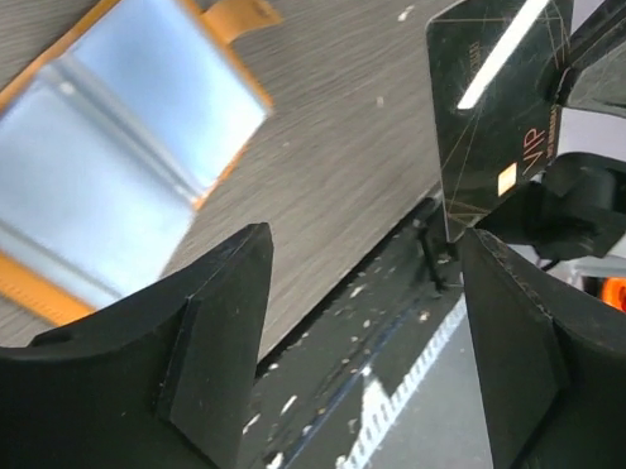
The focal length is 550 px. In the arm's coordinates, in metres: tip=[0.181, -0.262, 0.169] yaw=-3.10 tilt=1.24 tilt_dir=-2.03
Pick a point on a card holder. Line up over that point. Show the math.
Card holder: at (52, 202)
Spot straight below the gripper: (94, 230)
Offset right in the picture ≈ -0.018 m
Offset up in the picture ≈ 0.012 m
Picture right, in the arm's axes = (cos(yaw), sin(yaw)) = (cos(-3.10), sin(-3.10)) = (-0.999, -0.042)
Picture up, in the arm's axes = (-sin(yaw), cos(yaw)) = (0.042, -0.999)
Move = offset right * picture right + offset up * picture up = -0.018 * (-0.999, -0.042) + 0.012 * (0.042, -0.999) = (0.018, -0.011) m
Goal = tip + move = (0.181, -0.262) + (0.018, -0.011) = (0.199, -0.273) m
Length of the move = sqrt(0.018^2 + (-0.011)^2) = 0.021 m
Lined up already (within 0.02 m)? 0.021 >= 0.02, so no
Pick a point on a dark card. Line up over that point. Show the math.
Dark card: at (498, 33)
Spot straight below the gripper: (94, 230)
Offset right in the picture ≈ 0.005 m
Offset up in the picture ≈ 0.051 m
Picture right, in the arm's axes = (cos(yaw), sin(yaw)) = (cos(-3.10), sin(-3.10)) = (-0.999, -0.042)
Picture up, in the arm's axes = (-sin(yaw), cos(yaw)) = (0.042, -0.999)
Move = offset right * picture right + offset up * picture up = 0.005 * (-0.999, -0.042) + 0.051 * (0.042, -0.999) = (-0.003, -0.051) m
Goal = tip + move = (0.181, -0.262) + (-0.003, -0.051) = (0.178, -0.313) m
Length of the move = sqrt((-0.003)^2 + (-0.051)^2) = 0.051 m
Lined up already (within 0.02 m)? 0.051 >= 0.02, so no
